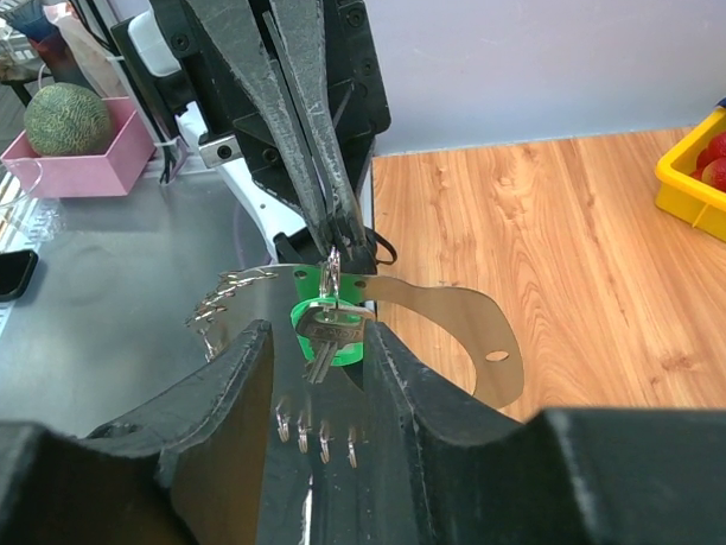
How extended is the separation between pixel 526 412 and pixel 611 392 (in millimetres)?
82

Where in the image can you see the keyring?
(326,327)

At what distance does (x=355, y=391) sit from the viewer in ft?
0.556

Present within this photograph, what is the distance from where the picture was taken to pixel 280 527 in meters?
0.446

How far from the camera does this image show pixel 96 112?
2.273 feet

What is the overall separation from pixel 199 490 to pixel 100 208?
0.748 meters

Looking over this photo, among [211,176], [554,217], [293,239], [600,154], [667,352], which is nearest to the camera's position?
[293,239]

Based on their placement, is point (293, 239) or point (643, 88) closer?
point (293, 239)

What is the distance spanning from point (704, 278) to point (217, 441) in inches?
23.95

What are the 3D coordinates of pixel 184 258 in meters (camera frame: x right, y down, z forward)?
(-0.230, -0.018, 0.638)

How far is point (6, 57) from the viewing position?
3.572 feet

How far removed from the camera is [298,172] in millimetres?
143

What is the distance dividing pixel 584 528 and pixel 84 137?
78.7cm

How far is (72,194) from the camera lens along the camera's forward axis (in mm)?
704

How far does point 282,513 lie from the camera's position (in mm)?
452

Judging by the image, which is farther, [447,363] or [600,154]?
[600,154]

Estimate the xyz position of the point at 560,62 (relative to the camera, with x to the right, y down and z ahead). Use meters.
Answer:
(0.247, -0.264, 0.659)

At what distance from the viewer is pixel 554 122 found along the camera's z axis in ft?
2.389
